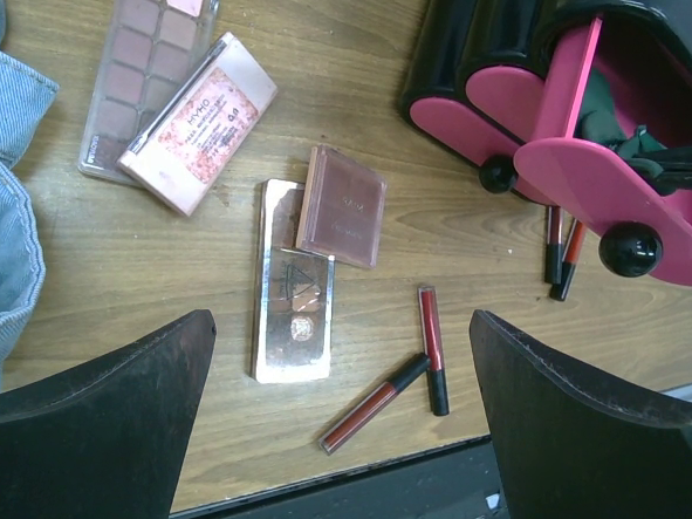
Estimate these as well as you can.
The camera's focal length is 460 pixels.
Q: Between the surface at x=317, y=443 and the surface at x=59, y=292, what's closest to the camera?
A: surface at x=59, y=292
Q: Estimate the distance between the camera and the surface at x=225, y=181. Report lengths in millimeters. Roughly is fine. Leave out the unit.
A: 290
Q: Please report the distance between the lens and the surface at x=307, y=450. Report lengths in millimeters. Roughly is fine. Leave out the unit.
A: 314
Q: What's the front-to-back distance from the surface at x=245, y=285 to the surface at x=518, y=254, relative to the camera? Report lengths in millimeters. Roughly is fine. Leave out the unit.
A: 126
